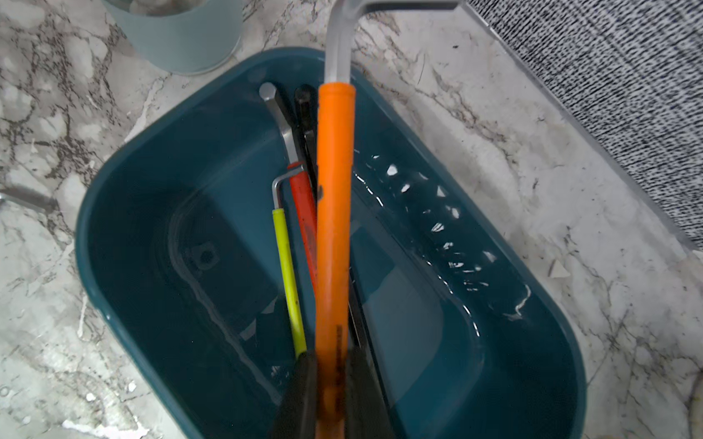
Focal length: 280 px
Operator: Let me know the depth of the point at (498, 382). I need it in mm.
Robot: 192 millimetres
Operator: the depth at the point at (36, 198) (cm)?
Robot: 17 centimetres
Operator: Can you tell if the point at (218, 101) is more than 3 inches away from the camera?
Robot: yes
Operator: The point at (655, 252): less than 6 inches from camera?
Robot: no
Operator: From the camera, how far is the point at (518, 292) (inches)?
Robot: 6 inches
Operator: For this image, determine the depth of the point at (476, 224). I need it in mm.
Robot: 159 millimetres
